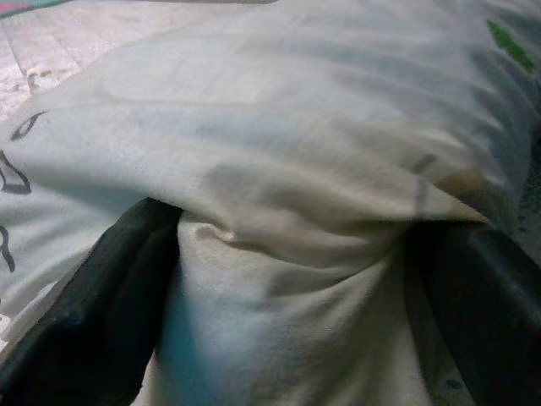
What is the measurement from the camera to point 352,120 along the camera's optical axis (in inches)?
3.40

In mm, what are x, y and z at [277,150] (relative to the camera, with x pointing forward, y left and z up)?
(76, -1, 10)

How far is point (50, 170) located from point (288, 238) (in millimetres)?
77

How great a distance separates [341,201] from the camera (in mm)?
74

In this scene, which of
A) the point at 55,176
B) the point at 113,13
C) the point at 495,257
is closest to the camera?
the point at 495,257

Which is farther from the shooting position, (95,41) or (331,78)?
(95,41)

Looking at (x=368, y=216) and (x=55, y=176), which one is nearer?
(x=368, y=216)

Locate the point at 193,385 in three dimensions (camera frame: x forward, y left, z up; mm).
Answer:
(68, 15, -37)

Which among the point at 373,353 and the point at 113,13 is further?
the point at 113,13

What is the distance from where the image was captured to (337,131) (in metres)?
0.081

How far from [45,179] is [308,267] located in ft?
0.286

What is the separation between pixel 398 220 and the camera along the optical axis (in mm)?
77

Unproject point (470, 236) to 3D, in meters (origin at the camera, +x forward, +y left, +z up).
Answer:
(0.072, -0.041, -0.008)

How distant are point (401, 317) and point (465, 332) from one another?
0.014 meters

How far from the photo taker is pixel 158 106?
0.296 feet

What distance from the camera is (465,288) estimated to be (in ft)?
0.237

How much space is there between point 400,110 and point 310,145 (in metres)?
0.041

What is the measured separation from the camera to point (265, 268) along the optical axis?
0.223 ft

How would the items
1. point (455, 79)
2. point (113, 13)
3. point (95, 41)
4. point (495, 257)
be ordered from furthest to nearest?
point (113, 13), point (95, 41), point (455, 79), point (495, 257)

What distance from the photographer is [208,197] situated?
7.2 cm

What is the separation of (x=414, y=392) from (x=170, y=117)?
0.085 metres

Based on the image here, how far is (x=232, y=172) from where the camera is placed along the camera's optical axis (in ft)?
0.239
